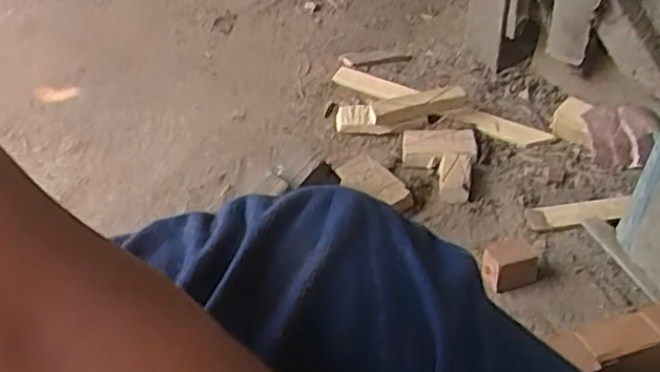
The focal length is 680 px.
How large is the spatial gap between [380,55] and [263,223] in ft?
2.622

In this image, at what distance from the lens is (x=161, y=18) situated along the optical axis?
1284 mm

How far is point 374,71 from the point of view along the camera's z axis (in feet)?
3.395

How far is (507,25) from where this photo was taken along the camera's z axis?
93.7cm

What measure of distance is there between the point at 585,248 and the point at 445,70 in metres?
0.387

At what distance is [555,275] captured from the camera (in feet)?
2.344

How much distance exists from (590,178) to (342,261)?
23.17 inches

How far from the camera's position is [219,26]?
1251 mm

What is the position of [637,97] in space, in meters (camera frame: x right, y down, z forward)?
(0.390, -0.113, 0.863)

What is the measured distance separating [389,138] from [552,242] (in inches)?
10.74

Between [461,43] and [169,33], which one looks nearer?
[461,43]

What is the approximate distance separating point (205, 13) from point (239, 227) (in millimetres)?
1009

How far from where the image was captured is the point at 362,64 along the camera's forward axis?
1.036 metres

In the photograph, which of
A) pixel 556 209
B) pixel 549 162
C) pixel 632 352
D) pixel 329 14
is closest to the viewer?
pixel 632 352

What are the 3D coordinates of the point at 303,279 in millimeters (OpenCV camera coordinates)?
(-13, 44, 323)

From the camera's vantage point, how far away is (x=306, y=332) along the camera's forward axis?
12.61 inches

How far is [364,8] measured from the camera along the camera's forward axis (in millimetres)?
1131

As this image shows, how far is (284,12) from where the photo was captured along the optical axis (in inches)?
48.28

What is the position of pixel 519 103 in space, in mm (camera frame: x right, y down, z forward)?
(263, -114, 943)

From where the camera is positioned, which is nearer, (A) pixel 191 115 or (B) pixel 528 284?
(B) pixel 528 284

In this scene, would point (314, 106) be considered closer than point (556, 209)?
No

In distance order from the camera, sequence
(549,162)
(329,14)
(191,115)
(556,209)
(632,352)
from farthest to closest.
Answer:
(329,14), (191,115), (549,162), (556,209), (632,352)

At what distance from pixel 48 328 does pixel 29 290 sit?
0.012 meters
